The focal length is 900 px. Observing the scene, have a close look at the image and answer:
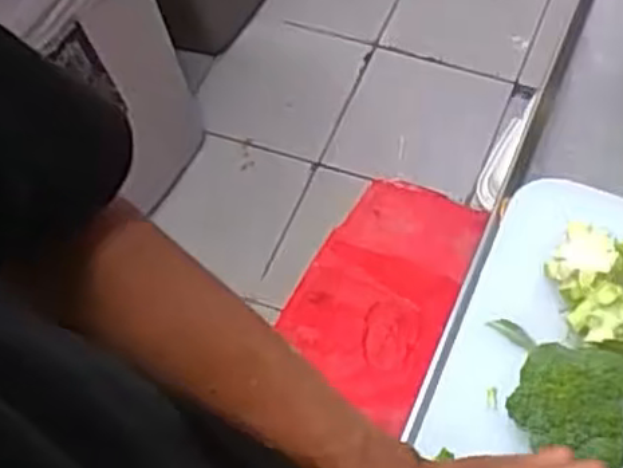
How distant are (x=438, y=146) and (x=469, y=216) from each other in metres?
0.530

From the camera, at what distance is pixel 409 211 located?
4.062 ft

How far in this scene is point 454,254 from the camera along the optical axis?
47.06 inches

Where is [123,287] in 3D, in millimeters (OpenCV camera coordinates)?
(-90, 27, 464)

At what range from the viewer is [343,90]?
1.847 metres

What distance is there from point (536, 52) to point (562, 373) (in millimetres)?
1496

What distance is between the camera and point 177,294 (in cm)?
47.7

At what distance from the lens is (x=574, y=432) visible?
0.537 meters

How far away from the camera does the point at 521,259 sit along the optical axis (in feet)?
2.121

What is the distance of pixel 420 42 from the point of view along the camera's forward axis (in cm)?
207.5

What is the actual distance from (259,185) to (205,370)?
1.297 meters

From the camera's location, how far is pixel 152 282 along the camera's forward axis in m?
0.471

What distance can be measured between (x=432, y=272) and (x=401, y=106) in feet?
2.232

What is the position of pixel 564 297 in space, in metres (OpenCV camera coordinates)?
(0.172, 0.043, 0.592)

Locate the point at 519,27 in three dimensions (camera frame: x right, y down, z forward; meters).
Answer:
(0.464, -0.460, 1.973)

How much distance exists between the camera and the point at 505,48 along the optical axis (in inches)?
78.14
